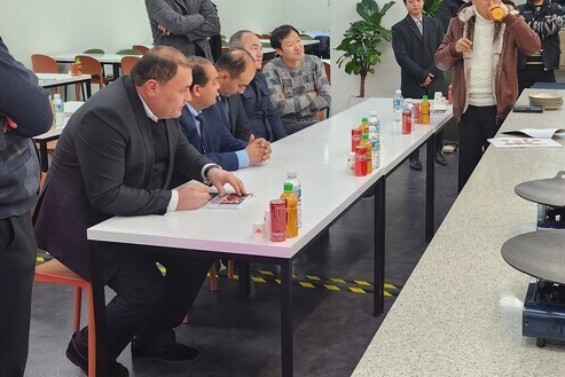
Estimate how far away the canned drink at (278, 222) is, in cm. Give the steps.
Opposite edges: (278, 198), (278, 242)
Actual size: about 15.0 cm
Size in the image = 242 - 198 = 44 px
Focal length: about 760 px
Distance = focal length * actual size / size in the image = 760 * 15.0 / 44 = 259.1 cm
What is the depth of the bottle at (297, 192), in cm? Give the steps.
Opposite edges: (287, 173), (301, 226)
Actual size: about 20.0 cm
Size in the image = sqrt((301 - 287)^2 + (226 - 173)^2) = 55 px
Distance = focal length * actual size / size in the image = 760 * 20.0 / 55 = 276.4 cm
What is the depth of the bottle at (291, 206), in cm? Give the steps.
Opposite edges: (286, 180), (296, 236)
Actual size: about 19.4 cm
Size in the image = sqrt((296 - 286)^2 + (236 - 180)^2) = 57 px
Distance = focal length * actual size / size in the image = 760 * 19.4 / 57 = 258.7 cm
